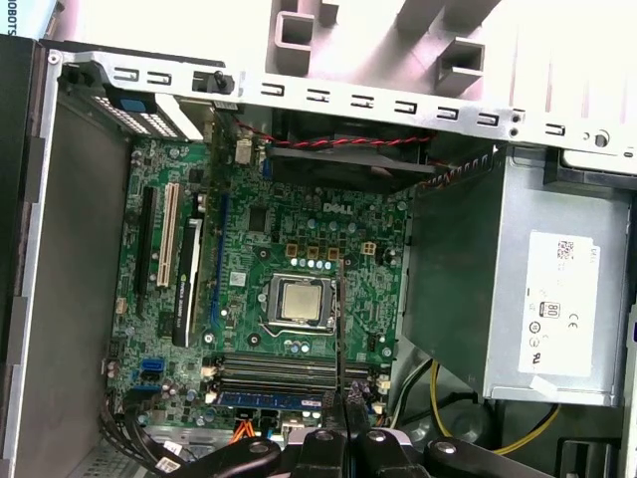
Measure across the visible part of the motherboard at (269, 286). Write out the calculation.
Real size ≈ 24.6 cm
Endpoints: (119, 268), (401, 303)
Size in the image = sqrt((401 - 119)^2 + (303 - 268)^2) = 284 px
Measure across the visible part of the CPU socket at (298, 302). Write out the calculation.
Real size ≈ 4.6 cm
Endpoints: (297, 328), (301, 275)
Size in the image = sqrt((301 - 297)^2 + (328 - 275)^2) = 53 px
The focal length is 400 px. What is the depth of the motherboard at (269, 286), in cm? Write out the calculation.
Depth = focal length * real size / size in the image = 400 * 24.6 / 284 = 34.6 cm
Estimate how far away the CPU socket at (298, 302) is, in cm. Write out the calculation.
Depth = focal length * real size / size in the image = 400 * 4.6 / 53 = 34.7 cm
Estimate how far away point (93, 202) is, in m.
0.282
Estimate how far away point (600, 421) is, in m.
0.236
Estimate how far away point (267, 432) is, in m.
0.325
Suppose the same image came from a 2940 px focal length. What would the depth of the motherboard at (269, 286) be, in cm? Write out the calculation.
Depth = focal length * real size / size in the image = 2940 * 24.6 / 284 = 254.7 cm
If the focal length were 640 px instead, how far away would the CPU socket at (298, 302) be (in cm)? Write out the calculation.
Depth = focal length * real size / size in the image = 640 * 4.6 / 53 = 55.5 cm
